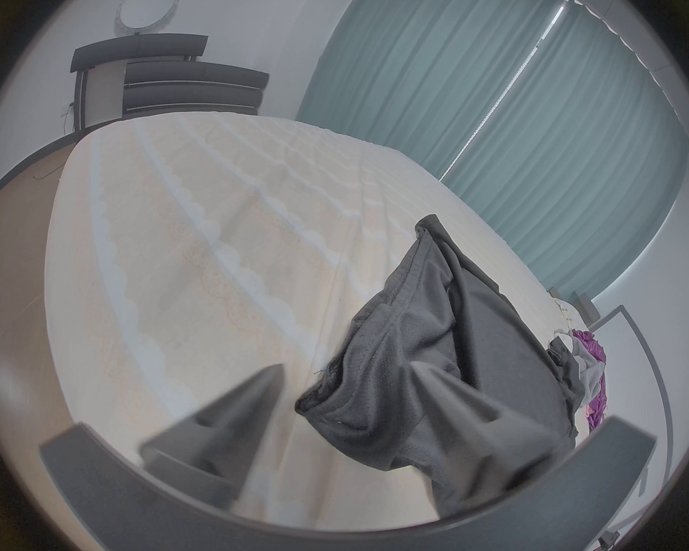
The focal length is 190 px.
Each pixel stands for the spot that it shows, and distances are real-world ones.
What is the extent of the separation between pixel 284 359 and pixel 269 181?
19.8 cm

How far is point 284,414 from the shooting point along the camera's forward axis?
8.5 centimetres

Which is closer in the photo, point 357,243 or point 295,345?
point 295,345

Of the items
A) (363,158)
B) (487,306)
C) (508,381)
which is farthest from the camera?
(363,158)

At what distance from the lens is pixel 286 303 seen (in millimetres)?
126

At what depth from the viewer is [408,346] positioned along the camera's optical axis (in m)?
0.128

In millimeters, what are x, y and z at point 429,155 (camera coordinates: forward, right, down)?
(1248, 652, -920)

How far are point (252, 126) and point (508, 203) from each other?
5.233ft

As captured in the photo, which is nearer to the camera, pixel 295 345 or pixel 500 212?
pixel 295 345

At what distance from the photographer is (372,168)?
43.6 centimetres

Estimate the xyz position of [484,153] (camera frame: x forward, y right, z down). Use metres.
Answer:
(1.015, 0.990, -0.865)

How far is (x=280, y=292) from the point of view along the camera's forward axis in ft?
0.424

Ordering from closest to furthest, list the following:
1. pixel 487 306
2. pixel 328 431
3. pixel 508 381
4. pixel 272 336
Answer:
1. pixel 328 431
2. pixel 272 336
3. pixel 508 381
4. pixel 487 306

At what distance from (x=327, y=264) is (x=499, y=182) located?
157.1 centimetres

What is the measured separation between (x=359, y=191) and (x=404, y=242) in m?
0.114

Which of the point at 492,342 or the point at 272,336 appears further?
the point at 492,342

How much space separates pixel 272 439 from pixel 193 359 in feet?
0.188

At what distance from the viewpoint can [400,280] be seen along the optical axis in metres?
0.185

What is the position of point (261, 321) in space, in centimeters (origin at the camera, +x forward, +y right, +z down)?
(11.2, -5.1, 2.8)

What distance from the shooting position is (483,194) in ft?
3.782

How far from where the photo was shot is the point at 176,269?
101 mm

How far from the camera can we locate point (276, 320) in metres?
0.116

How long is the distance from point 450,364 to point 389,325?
0.079 meters
